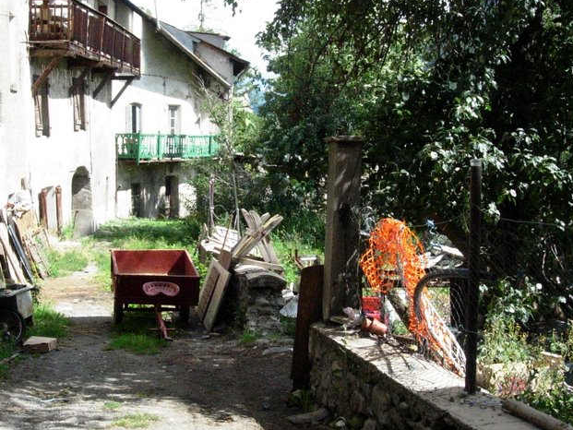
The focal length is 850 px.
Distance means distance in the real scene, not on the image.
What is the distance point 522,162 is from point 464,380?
3129mm

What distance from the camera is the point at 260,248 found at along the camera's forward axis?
13.6 metres

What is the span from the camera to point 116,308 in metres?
12.1

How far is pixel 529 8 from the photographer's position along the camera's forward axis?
26.4 ft

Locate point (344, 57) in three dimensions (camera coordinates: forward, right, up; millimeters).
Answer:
(12285, 816, 2224)

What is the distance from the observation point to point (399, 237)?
22.1ft

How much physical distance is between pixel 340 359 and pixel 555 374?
65.3 inches

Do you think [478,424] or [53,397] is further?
[53,397]

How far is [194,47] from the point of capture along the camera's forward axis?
39.7 metres

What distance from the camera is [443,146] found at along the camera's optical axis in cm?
818

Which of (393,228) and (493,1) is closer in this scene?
(393,228)

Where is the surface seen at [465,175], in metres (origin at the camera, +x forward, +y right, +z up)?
(8.34, 1.71, 0.37)

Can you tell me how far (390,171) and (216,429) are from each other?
346 cm

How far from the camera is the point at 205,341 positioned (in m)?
11.5

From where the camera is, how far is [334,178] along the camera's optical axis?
25.0 feet

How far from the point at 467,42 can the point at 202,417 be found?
15.4 feet

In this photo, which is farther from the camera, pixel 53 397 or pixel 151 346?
pixel 151 346

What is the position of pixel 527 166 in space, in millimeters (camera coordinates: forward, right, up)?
(8084, 2224, 444)

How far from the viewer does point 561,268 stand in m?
8.42

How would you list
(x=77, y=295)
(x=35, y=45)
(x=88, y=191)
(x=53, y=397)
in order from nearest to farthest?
(x=53, y=397) → (x=77, y=295) → (x=35, y=45) → (x=88, y=191)

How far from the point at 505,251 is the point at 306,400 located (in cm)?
224

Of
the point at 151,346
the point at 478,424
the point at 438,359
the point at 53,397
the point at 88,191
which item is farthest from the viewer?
the point at 88,191

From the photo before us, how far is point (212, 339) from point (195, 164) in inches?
611
